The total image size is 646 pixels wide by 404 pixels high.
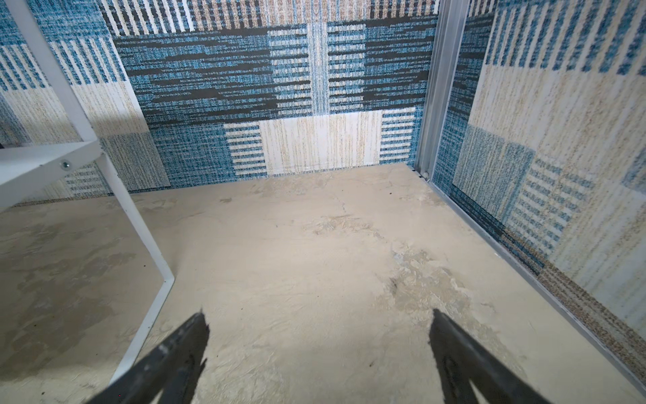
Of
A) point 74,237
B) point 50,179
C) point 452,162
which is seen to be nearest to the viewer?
point 50,179

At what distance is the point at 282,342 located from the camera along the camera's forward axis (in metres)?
0.209

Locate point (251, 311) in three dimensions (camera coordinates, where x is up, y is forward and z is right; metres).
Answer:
(-0.109, 0.236, -0.071)

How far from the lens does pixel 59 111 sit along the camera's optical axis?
410 mm

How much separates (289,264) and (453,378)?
0.722 feet

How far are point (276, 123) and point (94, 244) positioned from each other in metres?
0.344

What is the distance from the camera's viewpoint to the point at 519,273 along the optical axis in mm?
254

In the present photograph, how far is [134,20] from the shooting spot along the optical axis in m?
0.362

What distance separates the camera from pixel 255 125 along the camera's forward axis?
1.511 feet

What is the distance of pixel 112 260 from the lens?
0.306 metres

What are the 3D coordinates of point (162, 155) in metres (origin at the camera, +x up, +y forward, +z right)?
(0.084, 0.466, -0.322)

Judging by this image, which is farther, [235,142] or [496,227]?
[235,142]

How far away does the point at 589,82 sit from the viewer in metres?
0.225

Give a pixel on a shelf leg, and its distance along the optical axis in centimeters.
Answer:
[140, 224], 22.7 centimeters

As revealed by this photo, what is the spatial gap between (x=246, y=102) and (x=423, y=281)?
0.410 meters

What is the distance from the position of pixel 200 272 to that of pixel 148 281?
59 millimetres

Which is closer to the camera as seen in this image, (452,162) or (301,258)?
(301,258)

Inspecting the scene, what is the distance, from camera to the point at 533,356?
19.0 centimetres
